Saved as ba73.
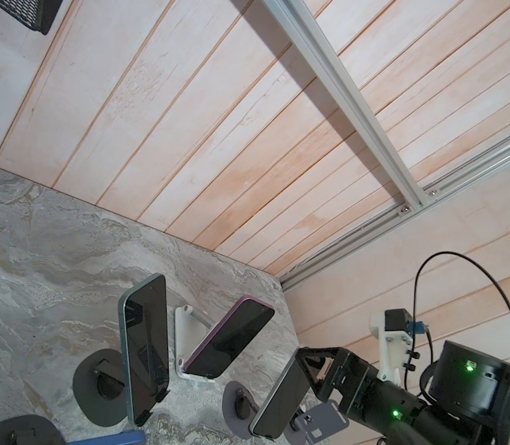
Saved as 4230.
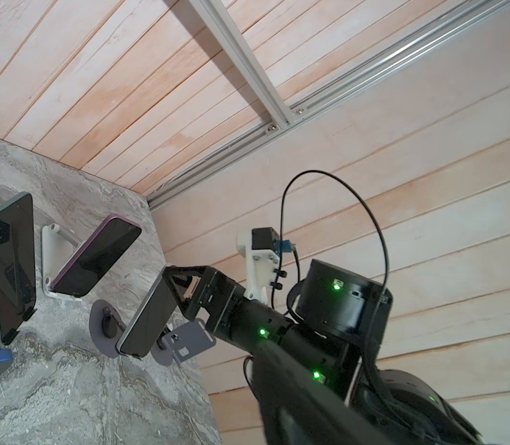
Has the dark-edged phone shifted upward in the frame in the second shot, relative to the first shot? yes
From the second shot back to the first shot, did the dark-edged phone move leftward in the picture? no
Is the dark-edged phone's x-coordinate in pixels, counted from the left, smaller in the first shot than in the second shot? no
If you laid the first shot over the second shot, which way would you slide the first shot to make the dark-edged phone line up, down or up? up
